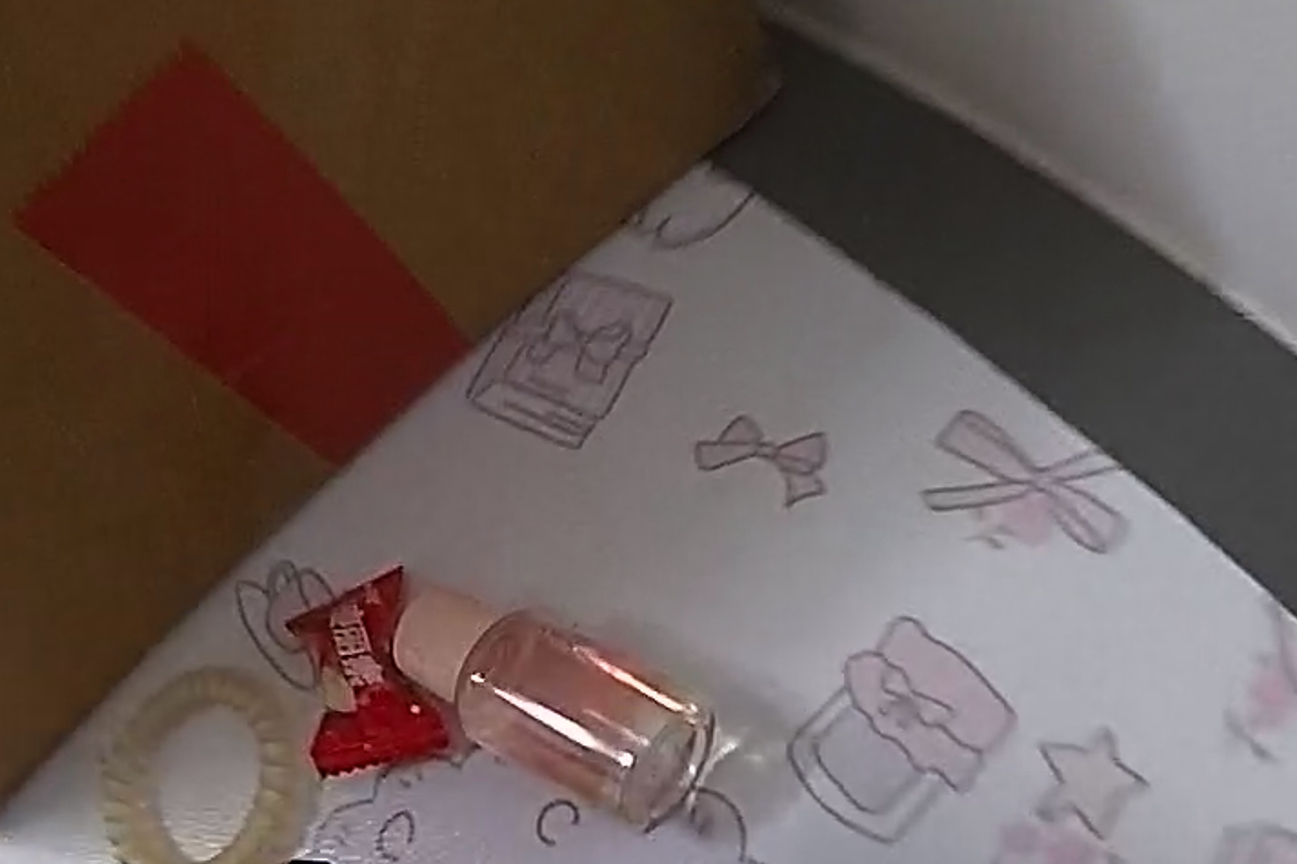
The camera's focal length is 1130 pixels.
Prompt: Toward the red candy wrapper in the image: is the grey table edge strip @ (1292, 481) moved up or down?
[A] down [B] up
Response: [A] down

Prompt: Keeping the camera still, which direction would the red candy wrapper have to move to be centred left-to-right in the image? Choose left or right.
[A] right [B] left
Response: [A] right

Prompt: What horizontal direction, left or right, takes the red candy wrapper to the grey table edge strip in this picture?
[A] right [B] left
Response: [A] right

Prompt: Relative to the small pink bottle, is the grey table edge strip on the left or the right in the image?
[A] left [B] right
Response: [B] right

Prompt: Is the small pink bottle under 1cm wide?
[A] No [B] Yes
Response: [A] No

Prompt: If the grey table edge strip were slid to the small pink bottle, which way would it move in the image, down or up?
[A] down [B] up
Response: [A] down

